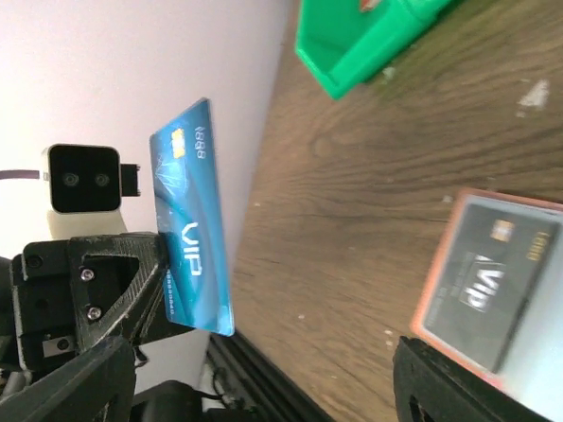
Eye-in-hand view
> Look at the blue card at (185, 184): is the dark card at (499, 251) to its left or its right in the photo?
Right
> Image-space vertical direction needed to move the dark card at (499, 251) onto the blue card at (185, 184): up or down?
Up
